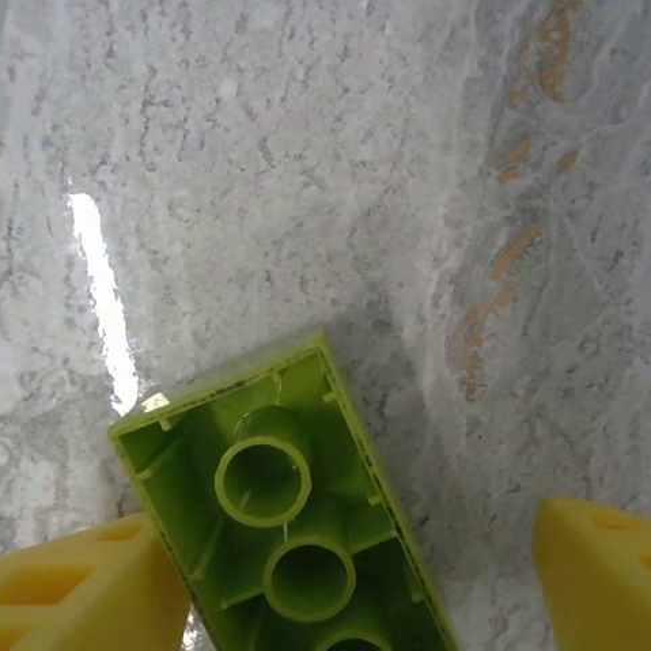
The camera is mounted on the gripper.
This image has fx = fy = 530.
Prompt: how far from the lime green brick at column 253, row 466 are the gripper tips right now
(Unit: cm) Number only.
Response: 2.4

